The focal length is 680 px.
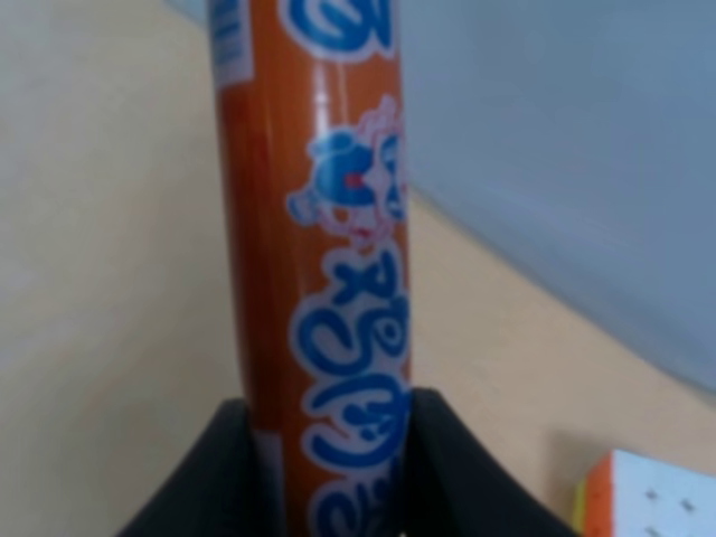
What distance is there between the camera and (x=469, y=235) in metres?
0.470

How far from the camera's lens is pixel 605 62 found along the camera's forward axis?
0.358 meters

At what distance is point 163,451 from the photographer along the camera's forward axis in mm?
361

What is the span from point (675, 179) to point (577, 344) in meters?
0.114

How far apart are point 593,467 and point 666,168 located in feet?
0.554

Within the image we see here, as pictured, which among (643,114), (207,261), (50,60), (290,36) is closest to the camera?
(290,36)

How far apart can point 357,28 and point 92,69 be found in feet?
1.593

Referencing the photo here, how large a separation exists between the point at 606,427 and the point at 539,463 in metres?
0.050

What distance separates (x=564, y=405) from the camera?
0.402 metres

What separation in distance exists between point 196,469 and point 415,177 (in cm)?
41.9

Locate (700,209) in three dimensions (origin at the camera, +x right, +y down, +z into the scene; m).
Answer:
(0.186, -0.041, 0.383)

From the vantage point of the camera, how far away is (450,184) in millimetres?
482

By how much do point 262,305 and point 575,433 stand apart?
0.338m

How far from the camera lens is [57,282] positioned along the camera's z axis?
0.407 meters

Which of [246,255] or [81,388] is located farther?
[81,388]

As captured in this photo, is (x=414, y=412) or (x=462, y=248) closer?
(x=414, y=412)

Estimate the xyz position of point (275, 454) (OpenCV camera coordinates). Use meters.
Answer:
(-0.013, 0.025, 0.099)

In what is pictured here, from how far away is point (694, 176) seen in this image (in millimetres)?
371

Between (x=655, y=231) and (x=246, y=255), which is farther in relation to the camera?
(x=655, y=231)

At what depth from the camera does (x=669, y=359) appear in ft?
1.431

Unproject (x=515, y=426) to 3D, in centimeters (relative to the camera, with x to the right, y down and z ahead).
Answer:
(8.5, 8.1, 38.9)

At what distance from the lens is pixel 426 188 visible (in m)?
0.491

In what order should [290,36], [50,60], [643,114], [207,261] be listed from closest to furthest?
[290,36] → [643,114] → [207,261] → [50,60]
